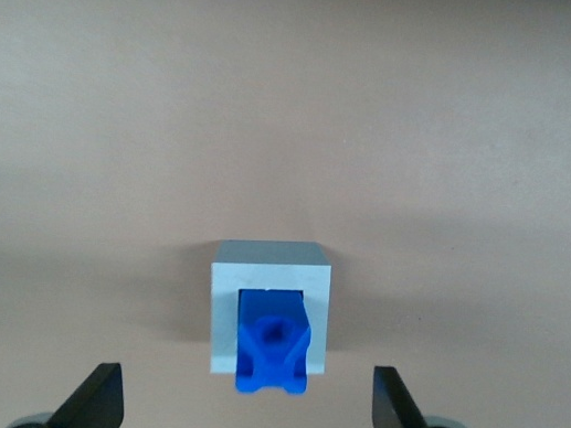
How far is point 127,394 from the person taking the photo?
1.357 feet

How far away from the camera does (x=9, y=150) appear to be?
36.8 cm

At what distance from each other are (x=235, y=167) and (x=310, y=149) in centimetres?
7.0

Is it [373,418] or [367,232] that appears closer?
[373,418]

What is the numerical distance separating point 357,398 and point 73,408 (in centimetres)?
37.7

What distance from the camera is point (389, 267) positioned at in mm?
413

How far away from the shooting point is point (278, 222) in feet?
1.305

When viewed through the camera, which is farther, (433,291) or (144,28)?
(433,291)

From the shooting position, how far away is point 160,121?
375 millimetres

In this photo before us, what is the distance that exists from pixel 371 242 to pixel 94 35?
1.006ft

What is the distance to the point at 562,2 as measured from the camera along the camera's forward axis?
386 millimetres

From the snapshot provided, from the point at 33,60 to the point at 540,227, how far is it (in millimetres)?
491

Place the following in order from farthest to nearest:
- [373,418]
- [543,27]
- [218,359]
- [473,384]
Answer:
[473,384] > [543,27] > [218,359] > [373,418]

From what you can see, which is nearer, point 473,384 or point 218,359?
point 218,359

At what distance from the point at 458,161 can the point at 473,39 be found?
110mm

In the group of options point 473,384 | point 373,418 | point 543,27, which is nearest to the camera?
point 373,418

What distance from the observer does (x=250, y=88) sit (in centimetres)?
37.6

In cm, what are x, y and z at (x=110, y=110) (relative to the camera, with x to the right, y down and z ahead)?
(-15.2, -9.0, 37.0)

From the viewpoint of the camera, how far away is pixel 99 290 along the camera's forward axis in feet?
1.294

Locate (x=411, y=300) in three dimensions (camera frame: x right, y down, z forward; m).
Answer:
(0.124, 0.086, 0.420)

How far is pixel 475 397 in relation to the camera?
443 millimetres

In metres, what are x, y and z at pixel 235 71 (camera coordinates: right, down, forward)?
(-0.043, -0.125, 0.373)

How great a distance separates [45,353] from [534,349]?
0.490m
